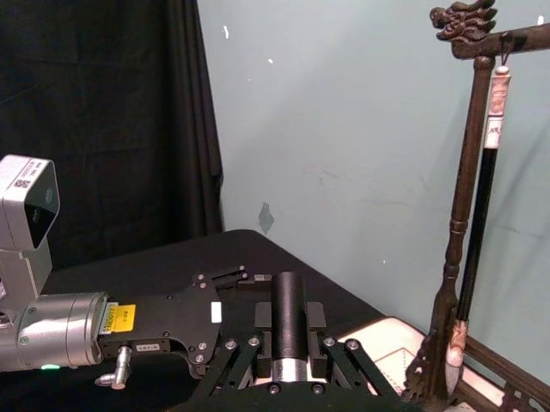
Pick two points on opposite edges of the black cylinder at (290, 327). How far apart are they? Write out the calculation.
True size ≈ 1.6 cm
Endpoints: (271, 327), (307, 327)
Size in the image = 307 - 271 = 36 px
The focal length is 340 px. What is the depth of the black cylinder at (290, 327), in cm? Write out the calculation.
Depth = focal length * true size / size in the image = 340 * 1.6 / 36 = 15.1 cm
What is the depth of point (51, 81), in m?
0.71
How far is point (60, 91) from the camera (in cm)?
72.4
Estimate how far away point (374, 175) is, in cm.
46.6
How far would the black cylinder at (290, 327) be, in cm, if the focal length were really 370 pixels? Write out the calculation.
Depth = focal length * true size / size in the image = 370 * 1.6 / 36 = 16.4 cm
